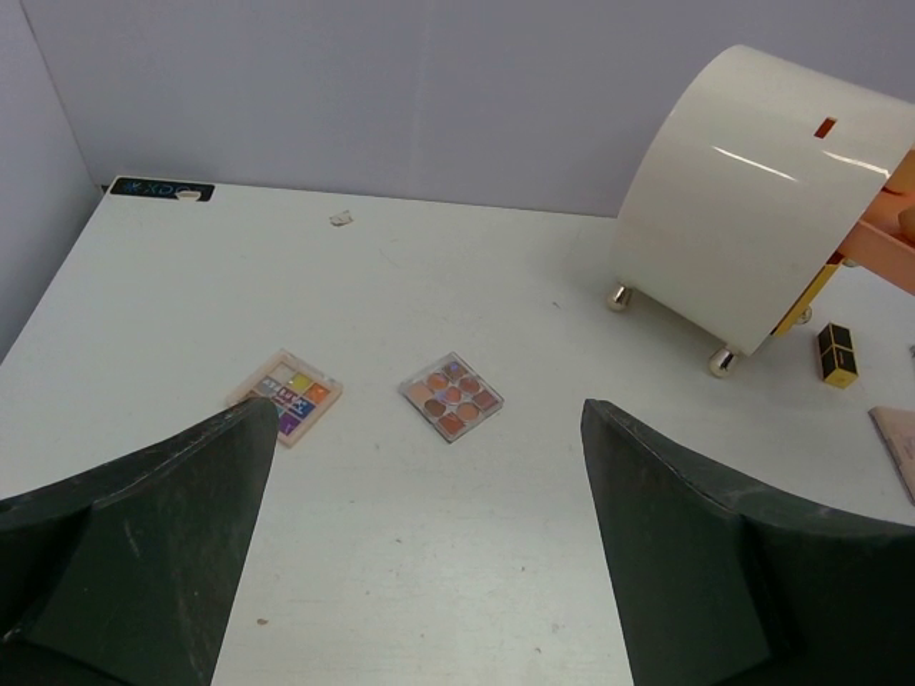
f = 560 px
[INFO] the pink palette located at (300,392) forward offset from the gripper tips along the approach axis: 19.7 centimeters
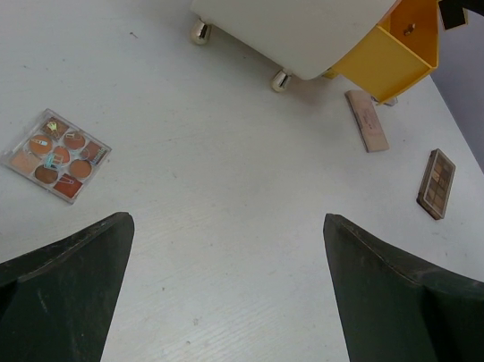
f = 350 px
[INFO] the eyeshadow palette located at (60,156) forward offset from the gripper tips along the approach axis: 14.3 centimeters
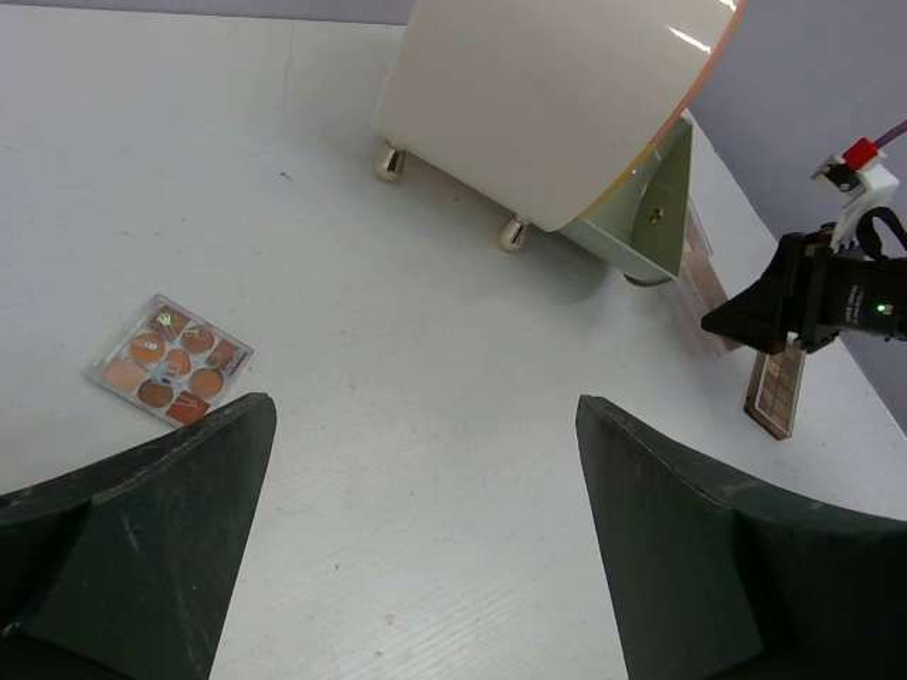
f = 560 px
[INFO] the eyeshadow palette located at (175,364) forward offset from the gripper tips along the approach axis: 12.5 centimeters
